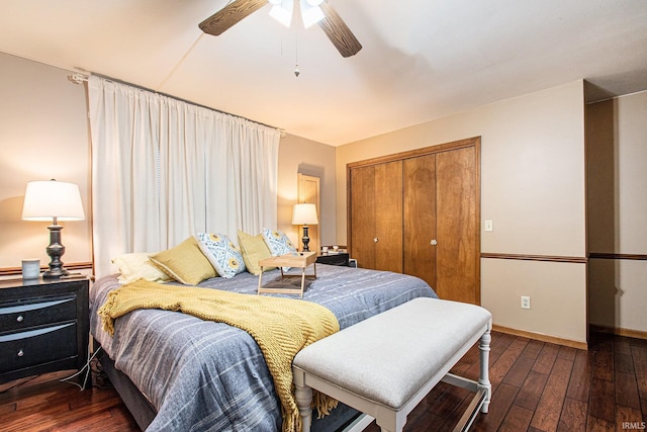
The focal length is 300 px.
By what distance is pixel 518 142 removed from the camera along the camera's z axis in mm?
2984

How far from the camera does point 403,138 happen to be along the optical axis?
3877 millimetres

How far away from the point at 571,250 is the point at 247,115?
3.46 meters

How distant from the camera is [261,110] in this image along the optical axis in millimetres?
3230

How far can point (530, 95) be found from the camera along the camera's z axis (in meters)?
2.91

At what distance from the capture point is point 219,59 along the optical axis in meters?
2.24

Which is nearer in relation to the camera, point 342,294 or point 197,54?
point 342,294

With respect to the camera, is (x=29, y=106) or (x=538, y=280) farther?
(x=538, y=280)

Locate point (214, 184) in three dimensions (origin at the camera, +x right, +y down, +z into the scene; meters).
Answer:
(-1.13, -0.33, 3.13)

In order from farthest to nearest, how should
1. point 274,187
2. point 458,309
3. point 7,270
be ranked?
1. point 274,187
2. point 7,270
3. point 458,309

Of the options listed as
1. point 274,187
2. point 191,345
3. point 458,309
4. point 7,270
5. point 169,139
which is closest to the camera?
point 191,345

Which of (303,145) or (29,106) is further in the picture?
(303,145)

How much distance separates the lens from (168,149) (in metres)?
2.83

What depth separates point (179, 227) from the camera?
2.84 m

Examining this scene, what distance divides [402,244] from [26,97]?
150 inches

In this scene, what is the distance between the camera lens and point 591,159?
10.1 ft

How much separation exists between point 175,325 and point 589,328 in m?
3.71

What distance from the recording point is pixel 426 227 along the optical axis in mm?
3619

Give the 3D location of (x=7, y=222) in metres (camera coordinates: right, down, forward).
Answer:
(-2.23, 0.04, 2.13)

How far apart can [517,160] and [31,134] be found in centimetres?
414

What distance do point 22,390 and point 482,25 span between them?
3788 millimetres

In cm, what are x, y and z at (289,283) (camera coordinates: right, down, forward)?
(-23, 46, 203)

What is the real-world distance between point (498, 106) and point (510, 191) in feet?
2.90
